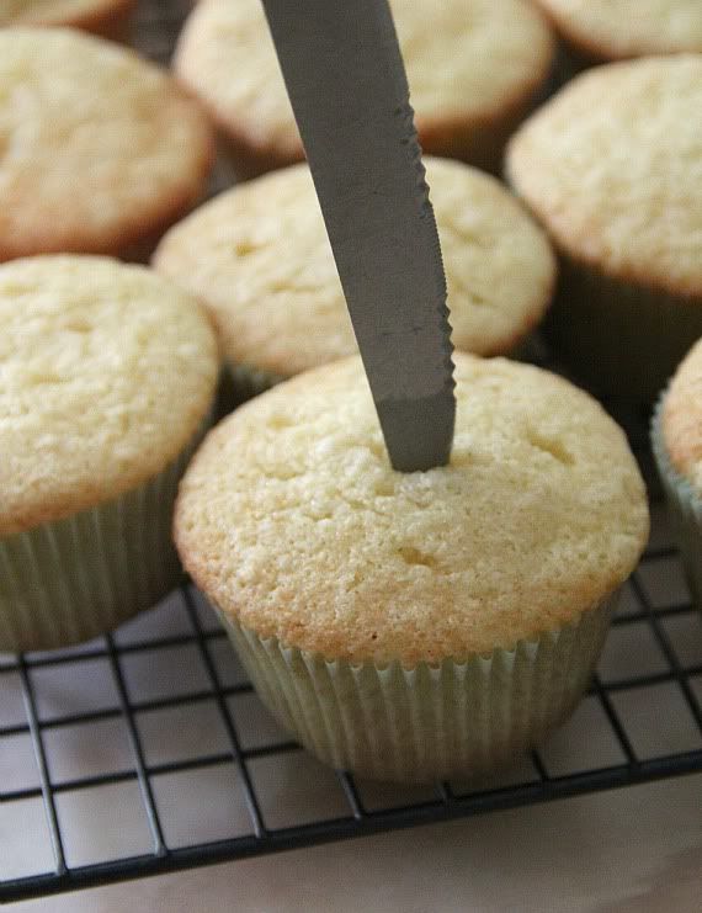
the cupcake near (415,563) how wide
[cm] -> 7.1 cm
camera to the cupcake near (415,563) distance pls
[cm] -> 30.8 cm
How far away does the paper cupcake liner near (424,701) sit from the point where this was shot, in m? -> 0.312 m
